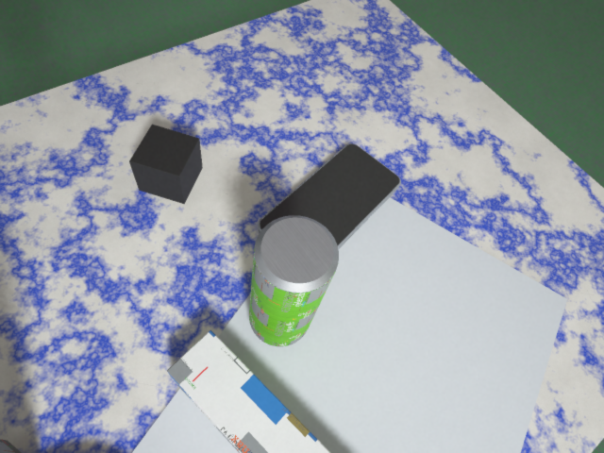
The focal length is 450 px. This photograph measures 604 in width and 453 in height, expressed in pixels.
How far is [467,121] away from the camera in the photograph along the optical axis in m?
0.541

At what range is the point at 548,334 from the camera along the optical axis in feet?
1.356

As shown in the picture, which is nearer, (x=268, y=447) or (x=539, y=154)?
(x=268, y=447)

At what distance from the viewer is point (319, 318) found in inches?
15.46

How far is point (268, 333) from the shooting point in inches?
13.62

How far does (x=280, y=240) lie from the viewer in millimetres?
274

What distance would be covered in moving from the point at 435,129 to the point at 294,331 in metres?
0.316

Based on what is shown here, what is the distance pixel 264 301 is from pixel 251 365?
0.319 ft

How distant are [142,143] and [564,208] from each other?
449 mm

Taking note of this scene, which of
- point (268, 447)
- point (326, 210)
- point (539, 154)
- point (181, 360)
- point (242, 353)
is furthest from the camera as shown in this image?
point (539, 154)

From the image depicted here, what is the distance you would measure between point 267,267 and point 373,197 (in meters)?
0.218

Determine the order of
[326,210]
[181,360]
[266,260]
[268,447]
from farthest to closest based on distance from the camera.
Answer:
[326,210] > [181,360] > [268,447] > [266,260]

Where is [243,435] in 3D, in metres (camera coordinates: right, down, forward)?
(-0.041, 0.144, 0.306)

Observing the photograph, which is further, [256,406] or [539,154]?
[539,154]

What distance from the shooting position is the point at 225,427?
30.7cm

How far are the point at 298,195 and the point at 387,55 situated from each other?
0.264m

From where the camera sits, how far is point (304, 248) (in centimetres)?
27.4

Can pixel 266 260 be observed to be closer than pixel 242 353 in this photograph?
Yes

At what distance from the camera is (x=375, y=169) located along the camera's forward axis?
0.472 m

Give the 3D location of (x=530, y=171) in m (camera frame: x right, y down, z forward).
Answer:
(0.264, -0.064, 0.514)

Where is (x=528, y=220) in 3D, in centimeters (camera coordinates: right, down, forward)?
(24.4, -0.7, 47.9)

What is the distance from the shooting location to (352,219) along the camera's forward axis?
43.8 centimetres

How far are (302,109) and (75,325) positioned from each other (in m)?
0.324
